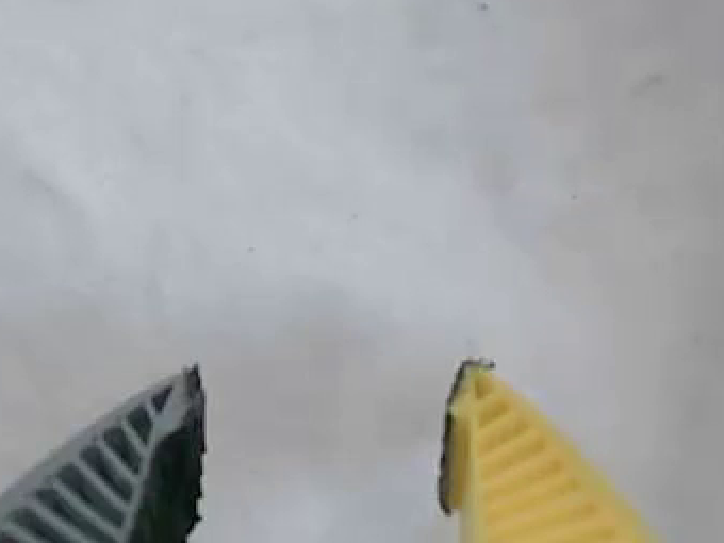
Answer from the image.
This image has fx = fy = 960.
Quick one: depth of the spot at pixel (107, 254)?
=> 15.6 centimetres
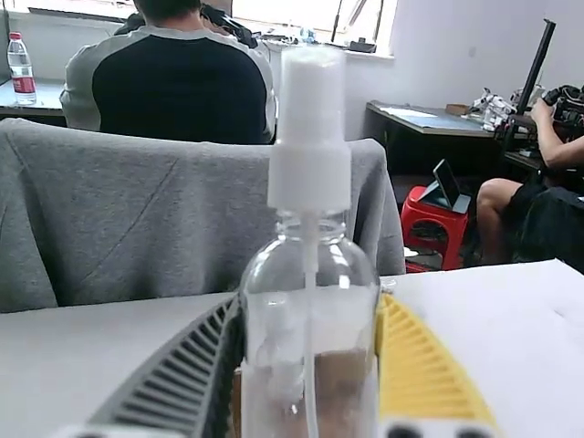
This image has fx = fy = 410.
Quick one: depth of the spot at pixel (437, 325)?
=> 51.3 centimetres
